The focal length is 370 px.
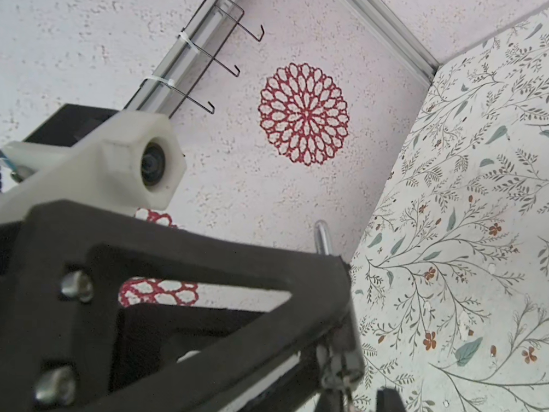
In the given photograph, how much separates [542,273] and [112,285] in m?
0.311

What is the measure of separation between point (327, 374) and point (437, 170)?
44.8cm

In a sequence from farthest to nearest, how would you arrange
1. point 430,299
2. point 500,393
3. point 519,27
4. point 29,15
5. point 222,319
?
point 29,15 > point 519,27 > point 430,299 > point 500,393 > point 222,319

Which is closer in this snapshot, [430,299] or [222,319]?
[222,319]

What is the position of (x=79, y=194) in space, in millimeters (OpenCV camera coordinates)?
(-67, -4, 152)

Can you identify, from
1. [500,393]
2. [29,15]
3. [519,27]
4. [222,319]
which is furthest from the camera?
[29,15]

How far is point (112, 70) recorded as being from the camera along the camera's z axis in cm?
57.7

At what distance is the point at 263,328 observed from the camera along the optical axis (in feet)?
0.303

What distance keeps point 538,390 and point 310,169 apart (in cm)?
48.0

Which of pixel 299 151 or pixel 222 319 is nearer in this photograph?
pixel 222 319

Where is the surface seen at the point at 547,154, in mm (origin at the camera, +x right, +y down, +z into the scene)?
(277, -49, 320)

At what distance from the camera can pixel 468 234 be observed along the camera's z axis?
37.0 centimetres

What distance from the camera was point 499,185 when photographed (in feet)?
1.186

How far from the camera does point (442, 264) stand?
386mm

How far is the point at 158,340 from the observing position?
137 mm

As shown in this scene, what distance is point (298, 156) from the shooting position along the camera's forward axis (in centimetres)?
65.0

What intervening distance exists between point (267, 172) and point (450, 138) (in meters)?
0.301

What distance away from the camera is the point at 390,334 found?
410 mm

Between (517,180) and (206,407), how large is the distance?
1.242 ft

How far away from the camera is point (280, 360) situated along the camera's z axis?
92 millimetres

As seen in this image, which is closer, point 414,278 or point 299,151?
point 414,278

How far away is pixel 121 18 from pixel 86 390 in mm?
593

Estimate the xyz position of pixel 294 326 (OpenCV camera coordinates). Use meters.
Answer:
(0.006, 0.028, 0.092)
